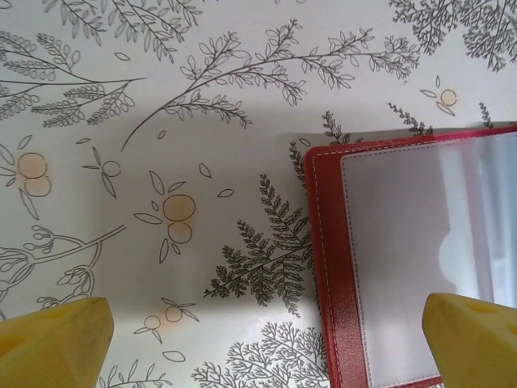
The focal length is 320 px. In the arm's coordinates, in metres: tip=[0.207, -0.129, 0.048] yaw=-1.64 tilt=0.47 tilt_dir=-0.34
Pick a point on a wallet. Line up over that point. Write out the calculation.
Wallet: pixel (414, 214)
Going straight down, the gripper lands at: (254, 277)
Gap right in the picture ≈ 0.068 m
Gap up in the picture ≈ 0.025 m
Picture right, in the arm's axes = (cos(yaw), sin(yaw)) = (cos(-1.64), sin(-1.64)) = (-0.069, -0.998)
Picture up, in the arm's axes = (-sin(yaw), cos(yaw)) = (0.998, -0.069)
Move = gap right × picture right + gap up × picture up = 0.068 × (-0.069, -0.998) + 0.025 × (0.998, -0.069) = (0.020, -0.070) m
Target = tip + move = (0.207, -0.129) + (0.020, -0.070) = (0.227, -0.199) m
Length of the move = √(0.020² + (-0.070)²) = 0.073 m
Lined up before moving (within 0.02 m)? 0.073 ≥ 0.02, so no
